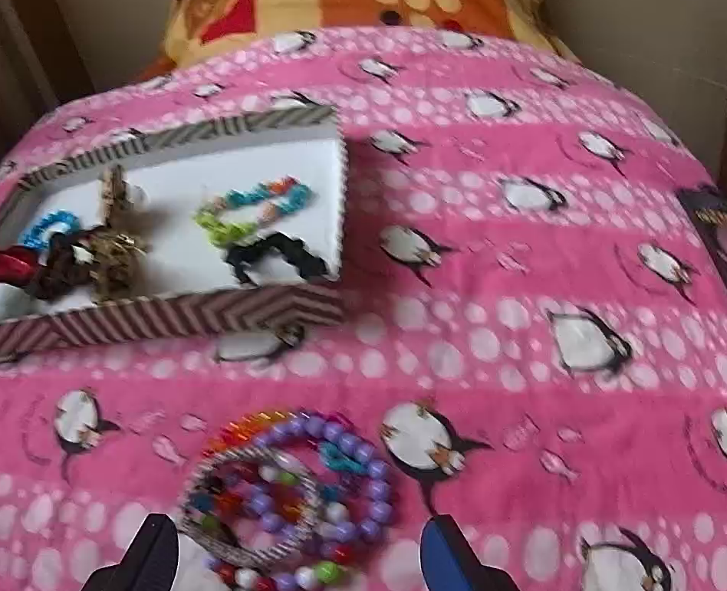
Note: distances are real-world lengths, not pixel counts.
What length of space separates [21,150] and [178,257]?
0.410m

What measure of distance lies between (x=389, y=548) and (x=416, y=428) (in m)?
0.060

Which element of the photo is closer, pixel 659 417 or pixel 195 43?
pixel 659 417

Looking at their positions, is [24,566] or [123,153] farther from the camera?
[123,153]

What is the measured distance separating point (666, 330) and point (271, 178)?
31.1cm

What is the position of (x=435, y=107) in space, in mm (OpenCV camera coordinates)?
(74, -187, 439)

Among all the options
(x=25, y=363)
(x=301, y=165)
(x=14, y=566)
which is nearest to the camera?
(x=14, y=566)

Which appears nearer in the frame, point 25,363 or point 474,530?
point 474,530

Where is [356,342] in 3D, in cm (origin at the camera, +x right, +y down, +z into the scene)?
(-0.4, 2.6, 25.8)

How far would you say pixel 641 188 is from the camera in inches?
14.11

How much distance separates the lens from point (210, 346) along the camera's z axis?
0.854 ft

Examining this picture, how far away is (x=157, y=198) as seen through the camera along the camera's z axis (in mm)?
377

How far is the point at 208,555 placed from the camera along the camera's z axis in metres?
0.176

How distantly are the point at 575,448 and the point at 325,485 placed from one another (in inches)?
4.89

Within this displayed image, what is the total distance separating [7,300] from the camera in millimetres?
268

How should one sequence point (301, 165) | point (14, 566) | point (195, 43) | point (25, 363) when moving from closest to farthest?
1. point (14, 566)
2. point (25, 363)
3. point (301, 165)
4. point (195, 43)

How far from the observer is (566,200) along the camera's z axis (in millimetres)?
346

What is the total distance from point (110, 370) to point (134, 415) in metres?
0.042

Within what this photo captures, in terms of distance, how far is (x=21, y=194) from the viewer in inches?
15.45

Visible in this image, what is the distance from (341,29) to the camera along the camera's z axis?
516mm

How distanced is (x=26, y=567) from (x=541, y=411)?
0.281 metres

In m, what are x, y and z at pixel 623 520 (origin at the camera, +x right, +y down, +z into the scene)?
(0.128, 0.095, 0.181)

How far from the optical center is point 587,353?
9.74 inches
